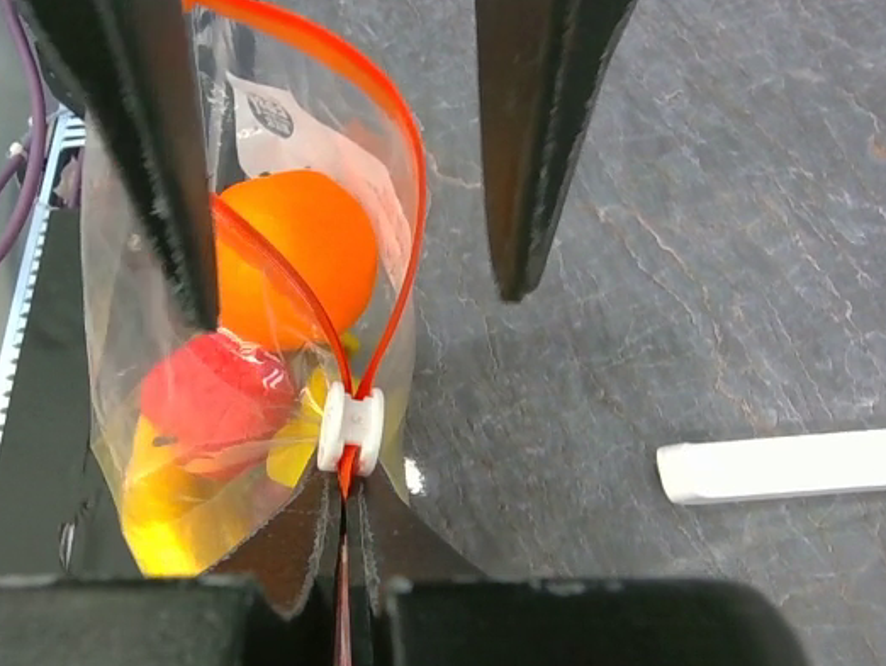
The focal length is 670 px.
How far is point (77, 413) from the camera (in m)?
0.398
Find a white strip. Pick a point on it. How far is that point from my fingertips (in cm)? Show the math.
Where the fingertips would meet: pixel (346, 463), depth ~ 14.9 cm
White strip: pixel (851, 461), depth ~ 34.2 cm
Ahead = object depth - fingertip depth = 34.2 - 14.9 = 19.3 cm
Right of the fingertips ~ 26.0 cm
Down from the fingertips ~ 2.6 cm
Total distance = sqrt(ahead**2 + right**2 + down**2) = sqrt(19.3**2 + 26.0**2 + 2.6**2) = 32.5 cm
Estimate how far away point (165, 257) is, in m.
0.102
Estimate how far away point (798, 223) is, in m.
0.427
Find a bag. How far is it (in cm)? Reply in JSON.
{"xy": [206, 415], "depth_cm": 29.0}
